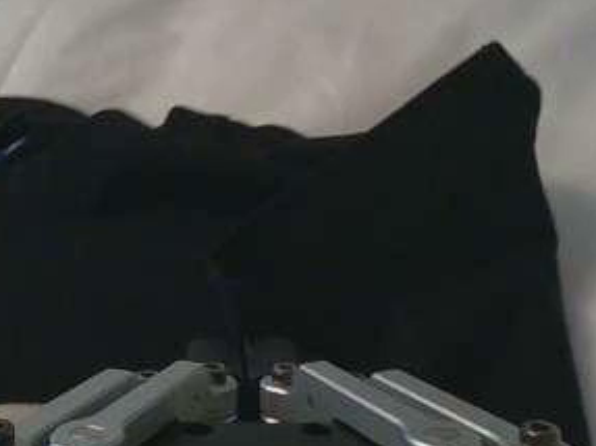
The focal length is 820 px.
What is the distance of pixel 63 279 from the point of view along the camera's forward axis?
0.293 m

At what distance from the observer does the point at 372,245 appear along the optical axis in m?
0.276

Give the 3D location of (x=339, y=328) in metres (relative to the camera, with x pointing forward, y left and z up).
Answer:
(0.262, -0.012, -0.033)

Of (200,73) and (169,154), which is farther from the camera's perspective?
(200,73)

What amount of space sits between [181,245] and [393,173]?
8.2cm

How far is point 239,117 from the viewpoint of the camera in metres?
0.384

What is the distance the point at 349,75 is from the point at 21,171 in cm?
16.4

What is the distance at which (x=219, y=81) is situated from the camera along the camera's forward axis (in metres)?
0.411

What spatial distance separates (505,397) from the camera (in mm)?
254

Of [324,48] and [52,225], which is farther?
[324,48]

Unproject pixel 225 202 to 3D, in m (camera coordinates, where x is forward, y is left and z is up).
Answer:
(0.316, 0.029, 0.008)

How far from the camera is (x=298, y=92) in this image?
39.4cm

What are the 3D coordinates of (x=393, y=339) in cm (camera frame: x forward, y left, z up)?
(26.4, -2.9, -3.6)

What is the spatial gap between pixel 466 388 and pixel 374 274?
4.5 centimetres

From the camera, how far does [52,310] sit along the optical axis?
282 mm

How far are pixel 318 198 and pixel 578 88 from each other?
0.180 m

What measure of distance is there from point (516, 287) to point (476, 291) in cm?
1.4

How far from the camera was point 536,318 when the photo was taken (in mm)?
275

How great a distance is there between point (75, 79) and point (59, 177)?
108mm

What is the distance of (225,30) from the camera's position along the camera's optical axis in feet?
1.492
